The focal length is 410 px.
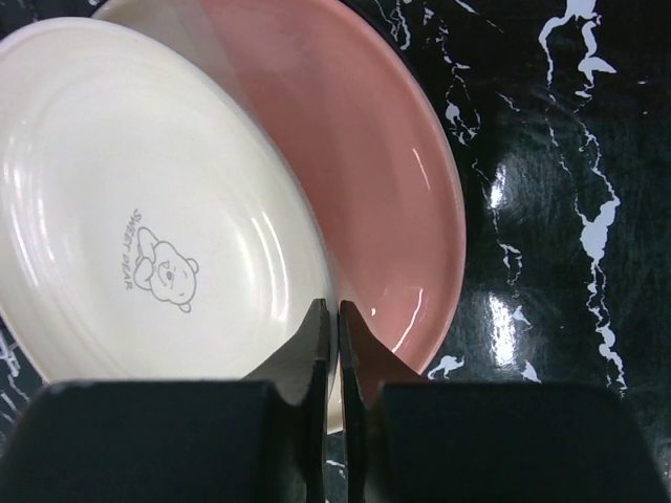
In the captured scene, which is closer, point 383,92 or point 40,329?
point 383,92

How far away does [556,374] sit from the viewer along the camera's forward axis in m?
0.210

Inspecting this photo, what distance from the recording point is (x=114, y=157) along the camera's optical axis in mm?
171

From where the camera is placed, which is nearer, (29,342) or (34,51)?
(34,51)

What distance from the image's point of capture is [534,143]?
0.179 metres

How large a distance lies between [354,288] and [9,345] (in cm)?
32.3

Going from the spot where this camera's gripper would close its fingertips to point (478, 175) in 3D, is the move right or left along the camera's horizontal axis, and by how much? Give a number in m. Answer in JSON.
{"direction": "right", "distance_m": 0.066}

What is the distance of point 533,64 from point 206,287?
167 millimetres

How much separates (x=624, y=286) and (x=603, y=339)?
0.093ft

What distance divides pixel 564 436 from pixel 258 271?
13.8 centimetres

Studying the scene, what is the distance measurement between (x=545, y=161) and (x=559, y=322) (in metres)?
0.079

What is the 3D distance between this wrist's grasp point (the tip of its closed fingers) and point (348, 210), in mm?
40

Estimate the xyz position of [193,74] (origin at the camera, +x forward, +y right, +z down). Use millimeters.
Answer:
(130, -47, -58)

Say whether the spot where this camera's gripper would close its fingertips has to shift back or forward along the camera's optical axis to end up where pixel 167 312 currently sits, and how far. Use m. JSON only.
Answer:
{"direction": "forward", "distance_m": 0.045}

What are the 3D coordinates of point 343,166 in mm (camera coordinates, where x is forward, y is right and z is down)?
(156, 1, -34)

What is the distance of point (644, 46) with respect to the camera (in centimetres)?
15.8

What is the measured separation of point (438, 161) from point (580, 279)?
0.105 metres

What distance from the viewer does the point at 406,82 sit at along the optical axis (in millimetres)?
135

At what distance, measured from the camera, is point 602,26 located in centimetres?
15.9

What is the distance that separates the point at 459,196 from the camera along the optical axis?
0.469 feet

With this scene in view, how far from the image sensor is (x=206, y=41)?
0.527ft

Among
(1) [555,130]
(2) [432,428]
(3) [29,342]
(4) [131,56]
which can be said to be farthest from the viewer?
(3) [29,342]

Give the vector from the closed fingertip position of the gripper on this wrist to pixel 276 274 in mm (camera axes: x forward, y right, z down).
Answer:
(6, -22, -13)

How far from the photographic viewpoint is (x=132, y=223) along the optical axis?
184 mm

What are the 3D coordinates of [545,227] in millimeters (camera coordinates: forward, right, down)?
(189, 95, -13)

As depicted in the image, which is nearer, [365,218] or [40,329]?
[365,218]

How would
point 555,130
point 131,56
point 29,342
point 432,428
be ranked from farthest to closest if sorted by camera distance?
point 29,342 → point 555,130 → point 131,56 → point 432,428
